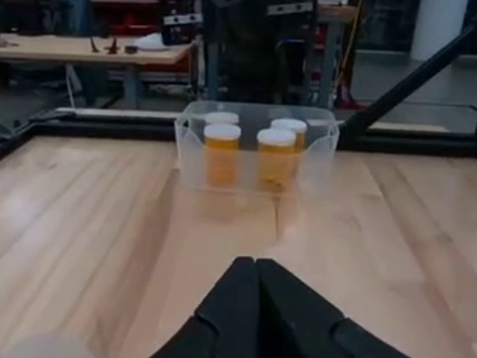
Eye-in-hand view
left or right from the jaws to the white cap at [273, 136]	Right.
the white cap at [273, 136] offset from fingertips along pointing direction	441 millimetres.
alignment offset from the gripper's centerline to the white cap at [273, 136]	54 millimetres to the right and 51 millimetres down.
